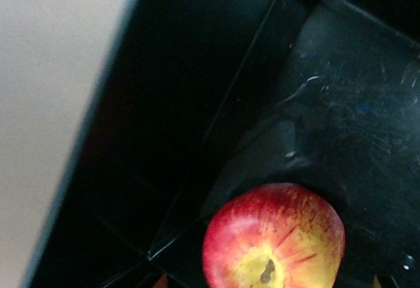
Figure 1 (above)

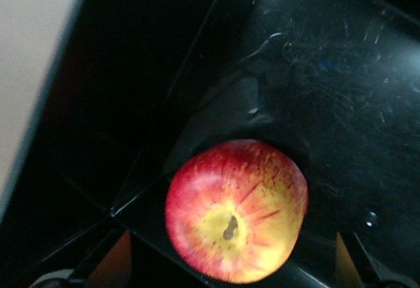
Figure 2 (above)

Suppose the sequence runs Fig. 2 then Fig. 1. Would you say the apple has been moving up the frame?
no
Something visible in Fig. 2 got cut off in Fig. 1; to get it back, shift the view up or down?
down
